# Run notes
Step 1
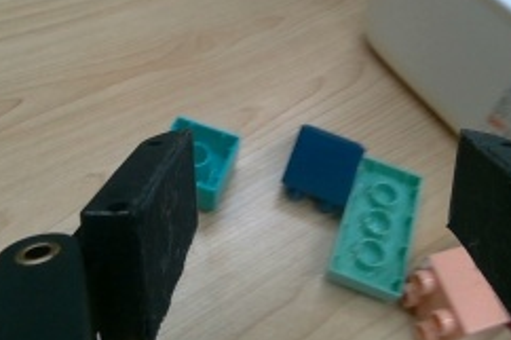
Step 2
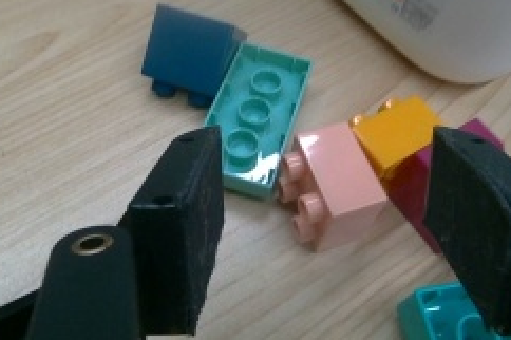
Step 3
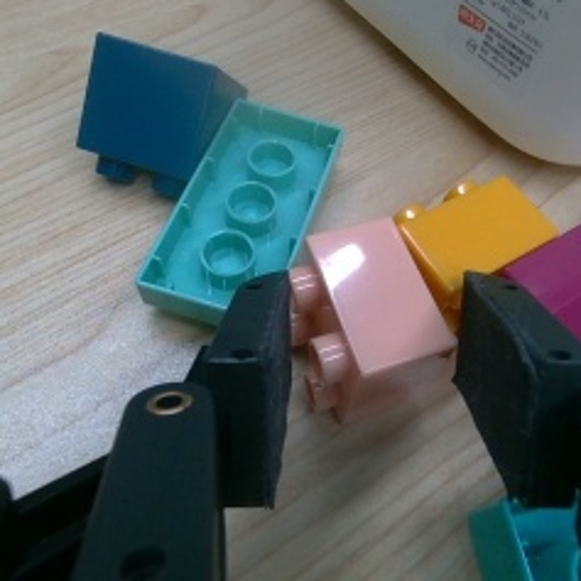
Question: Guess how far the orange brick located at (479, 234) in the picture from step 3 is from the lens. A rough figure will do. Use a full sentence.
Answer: Seen from the camera, the orange brick located at (479, 234) in the picture from step 3 lies at a depth of 11 cm.

